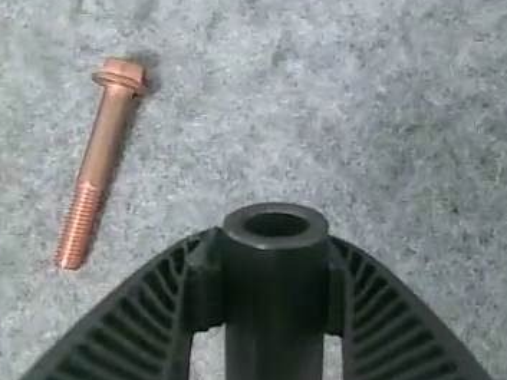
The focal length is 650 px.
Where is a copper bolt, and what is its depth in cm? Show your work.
Location: (121, 79)
Endpoints: (81, 266), (123, 61)
Apparent size = √((123 − 81)² + (266 − 61)²) = 209 px
Real size ≈ 7.4 cm
Depth = focal length × real size / apparent size = 650 × 7.4 / 209 = 23.0 cm
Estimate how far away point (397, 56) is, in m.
0.231
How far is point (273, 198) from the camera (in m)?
0.224
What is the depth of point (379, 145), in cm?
22.3
